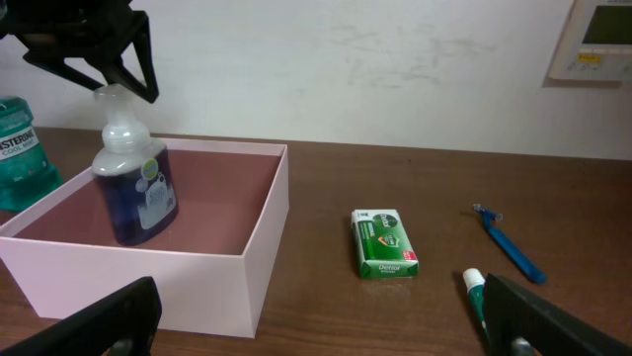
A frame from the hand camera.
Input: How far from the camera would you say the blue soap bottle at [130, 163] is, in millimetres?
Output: 319 millimetres
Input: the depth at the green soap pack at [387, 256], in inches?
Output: 12.4 inches
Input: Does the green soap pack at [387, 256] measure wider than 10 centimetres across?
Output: No
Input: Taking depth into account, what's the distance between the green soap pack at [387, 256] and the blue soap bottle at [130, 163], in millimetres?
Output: 272 millimetres
